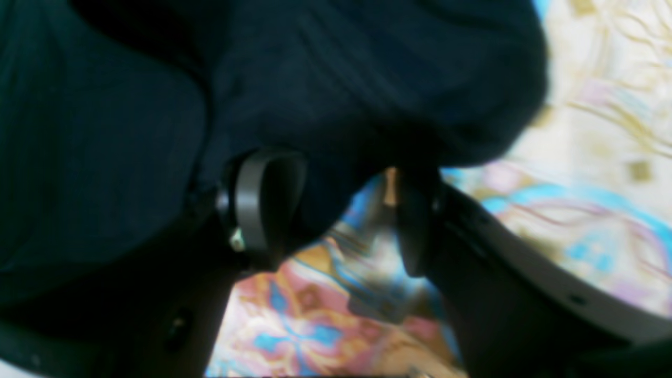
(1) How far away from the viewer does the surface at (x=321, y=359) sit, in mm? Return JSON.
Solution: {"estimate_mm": 148}
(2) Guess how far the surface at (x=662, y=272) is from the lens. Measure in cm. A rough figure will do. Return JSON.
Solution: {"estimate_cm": 9}
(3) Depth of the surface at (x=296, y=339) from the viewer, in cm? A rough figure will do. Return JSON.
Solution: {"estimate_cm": 15}
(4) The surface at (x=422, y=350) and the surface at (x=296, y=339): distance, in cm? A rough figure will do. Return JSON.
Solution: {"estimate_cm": 6}
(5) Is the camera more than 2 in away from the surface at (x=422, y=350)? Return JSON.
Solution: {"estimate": true}
